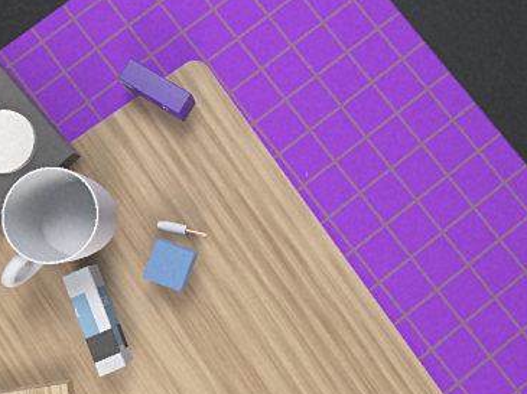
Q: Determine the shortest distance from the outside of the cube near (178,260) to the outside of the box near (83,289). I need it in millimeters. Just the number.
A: 37
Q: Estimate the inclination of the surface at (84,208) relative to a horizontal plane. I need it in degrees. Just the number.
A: 0
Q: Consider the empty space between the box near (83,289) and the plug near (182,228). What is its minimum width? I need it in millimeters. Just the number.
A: 59
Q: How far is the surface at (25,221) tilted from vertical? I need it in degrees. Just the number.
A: 2
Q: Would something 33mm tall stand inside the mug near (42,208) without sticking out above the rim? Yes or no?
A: yes
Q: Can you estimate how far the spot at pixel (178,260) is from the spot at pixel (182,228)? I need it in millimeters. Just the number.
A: 35
